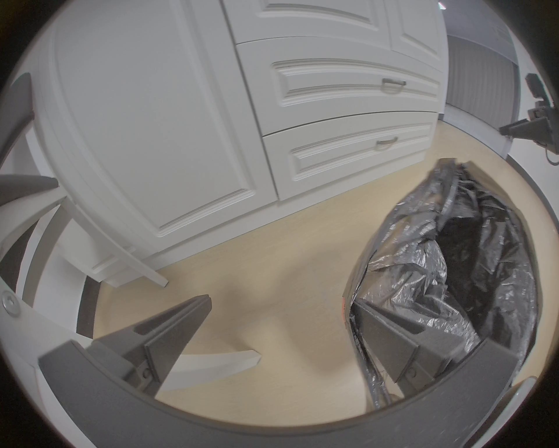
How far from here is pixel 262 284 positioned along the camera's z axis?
361 mm

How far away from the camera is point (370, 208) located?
439 millimetres

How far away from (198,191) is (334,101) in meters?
0.37

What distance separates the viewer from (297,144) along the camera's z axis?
32.1 centimetres

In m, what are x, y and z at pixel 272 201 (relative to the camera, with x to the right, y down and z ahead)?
(-0.017, -0.063, 0.413)

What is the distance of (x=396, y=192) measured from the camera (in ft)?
1.49

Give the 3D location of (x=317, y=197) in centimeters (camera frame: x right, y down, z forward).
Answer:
(12.6, -8.8, 47.6)

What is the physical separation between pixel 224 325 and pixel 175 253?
277 mm

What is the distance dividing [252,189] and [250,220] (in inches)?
4.38

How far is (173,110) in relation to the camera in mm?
190

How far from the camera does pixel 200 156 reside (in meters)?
0.27

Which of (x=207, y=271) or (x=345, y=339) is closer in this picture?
(x=345, y=339)

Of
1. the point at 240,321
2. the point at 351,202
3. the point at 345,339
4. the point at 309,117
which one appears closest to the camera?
the point at 345,339

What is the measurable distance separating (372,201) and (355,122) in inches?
10.27

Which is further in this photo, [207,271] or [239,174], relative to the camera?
[207,271]

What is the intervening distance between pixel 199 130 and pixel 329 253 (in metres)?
0.40

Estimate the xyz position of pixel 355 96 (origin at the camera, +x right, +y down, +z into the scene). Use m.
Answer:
(0.184, -0.305, 0.268)

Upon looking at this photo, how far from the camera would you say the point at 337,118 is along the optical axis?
300 millimetres

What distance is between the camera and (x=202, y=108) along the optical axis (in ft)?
0.68

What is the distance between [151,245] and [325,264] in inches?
19.32

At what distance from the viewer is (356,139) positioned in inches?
14.15

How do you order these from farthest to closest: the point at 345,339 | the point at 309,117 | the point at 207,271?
the point at 207,271 > the point at 309,117 > the point at 345,339
